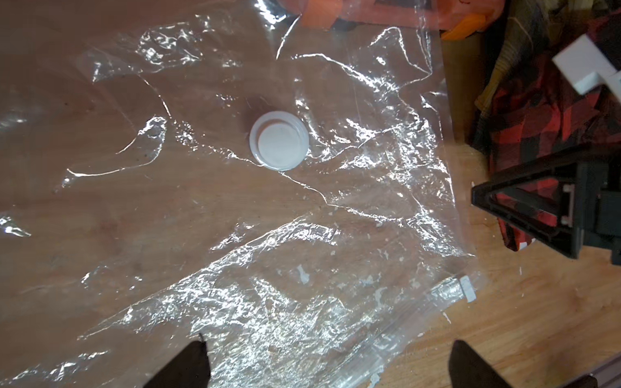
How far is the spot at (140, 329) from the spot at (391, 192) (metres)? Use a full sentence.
Between the spot at (140, 329) and the spot at (391, 192), the distance is 0.27m.

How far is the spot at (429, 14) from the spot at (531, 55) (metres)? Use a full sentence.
Between the spot at (429, 14) and the spot at (531, 55), the distance is 0.15m.

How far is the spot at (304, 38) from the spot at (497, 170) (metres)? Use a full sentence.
Between the spot at (304, 38) and the spot at (497, 170), the distance is 0.28m.

